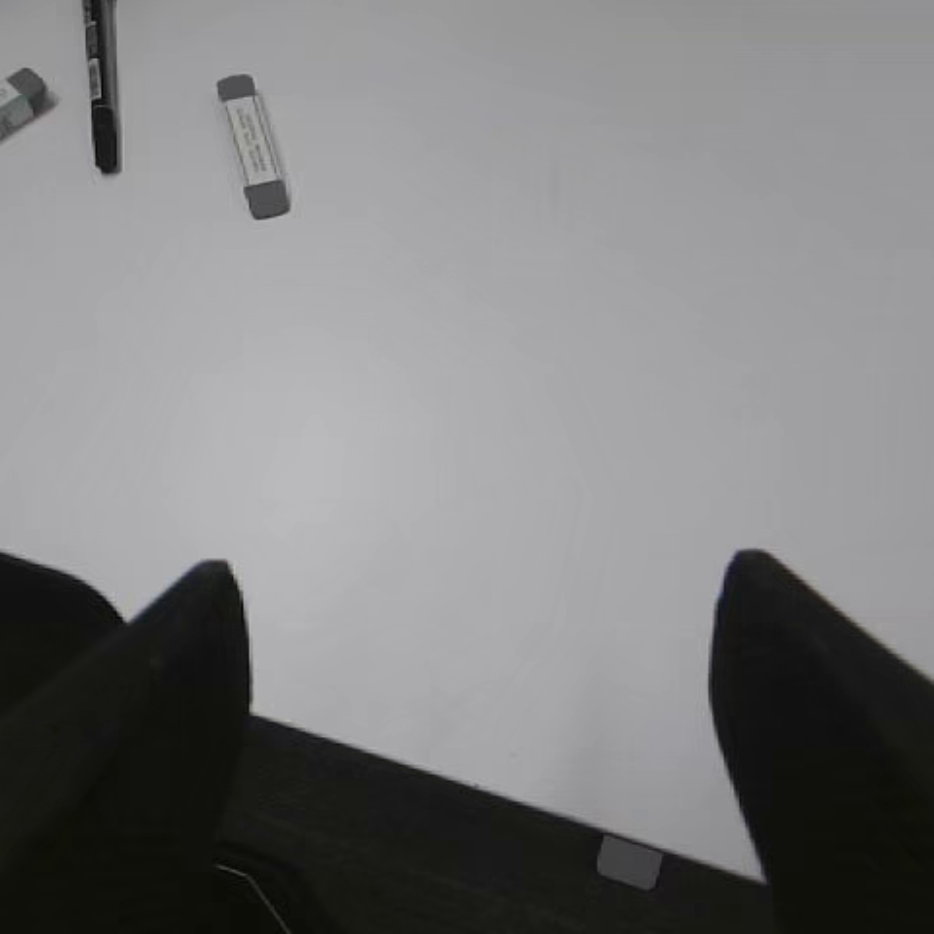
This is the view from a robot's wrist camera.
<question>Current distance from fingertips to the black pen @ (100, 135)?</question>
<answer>Roughly 33.9 centimeters.</answer>
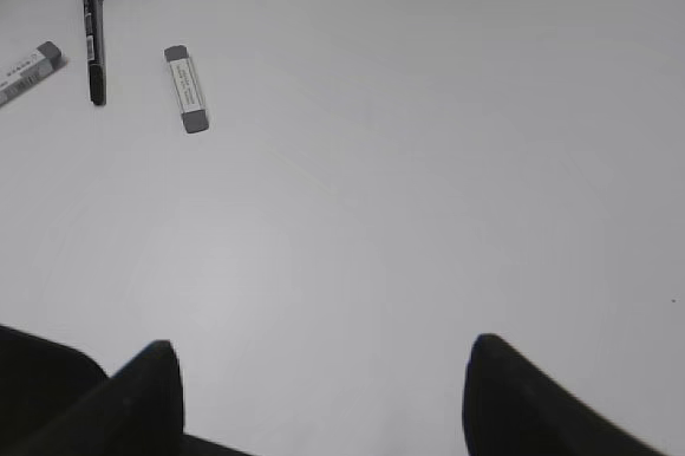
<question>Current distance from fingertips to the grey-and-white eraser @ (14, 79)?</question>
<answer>Roughly 36.1 centimeters.</answer>
